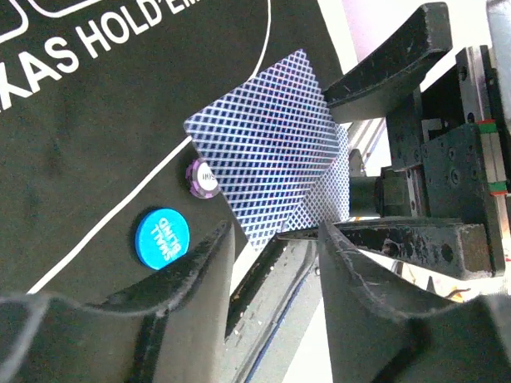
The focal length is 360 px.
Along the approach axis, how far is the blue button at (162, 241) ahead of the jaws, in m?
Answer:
0.068 meters
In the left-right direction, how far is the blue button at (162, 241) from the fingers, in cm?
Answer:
left: 9.4 centimeters
